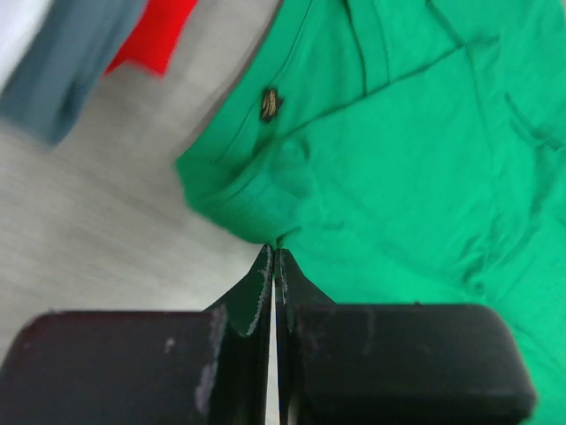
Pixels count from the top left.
[request] Depth check: which is nearer the camera, pixel (374, 129) or pixel (197, 57)?
[reply] pixel (197, 57)
[request] Which is farther out, pixel (509, 220) or pixel (303, 231)?
[reply] pixel (509, 220)
[request] For my depth test, please say which of pixel (90, 27) and pixel (507, 78) is the farther object.
[reply] pixel (507, 78)
[request] In this picture, how far from the camera is pixel (464, 143)? Roughly is fine.
[reply] 0.26 metres
